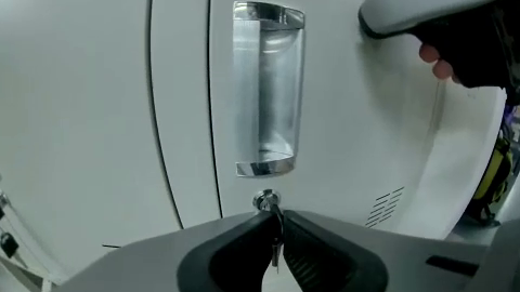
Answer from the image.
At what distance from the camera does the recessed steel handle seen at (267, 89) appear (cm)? 10.2 cm
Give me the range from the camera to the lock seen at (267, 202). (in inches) 5.3 in
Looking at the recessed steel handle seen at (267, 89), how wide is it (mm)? 44 mm
